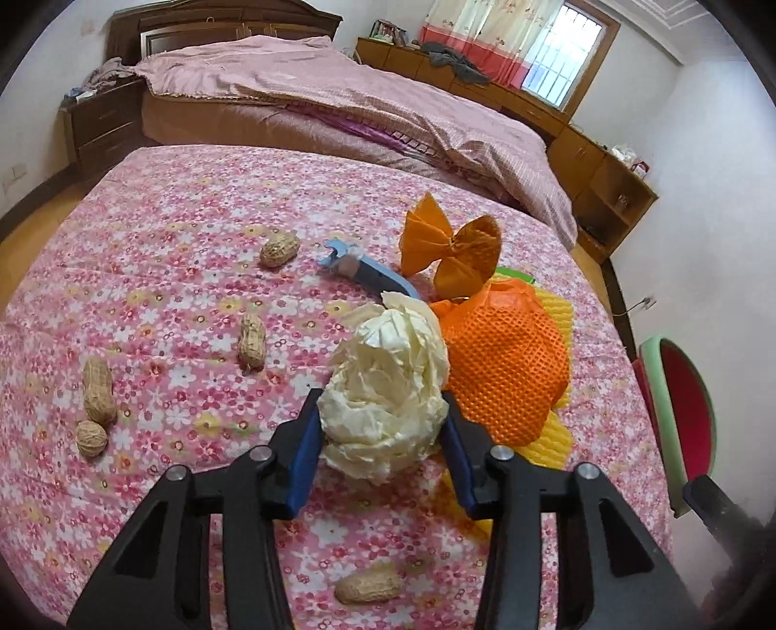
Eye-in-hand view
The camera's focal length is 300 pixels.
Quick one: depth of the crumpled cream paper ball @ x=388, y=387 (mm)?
Around 99 mm

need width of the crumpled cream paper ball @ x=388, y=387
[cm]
Around 4.3 cm

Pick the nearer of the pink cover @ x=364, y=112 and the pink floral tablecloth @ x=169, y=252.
The pink floral tablecloth

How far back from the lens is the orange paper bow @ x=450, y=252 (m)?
Around 0.181 m

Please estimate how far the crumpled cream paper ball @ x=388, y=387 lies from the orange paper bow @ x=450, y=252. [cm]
Around 11.2 cm

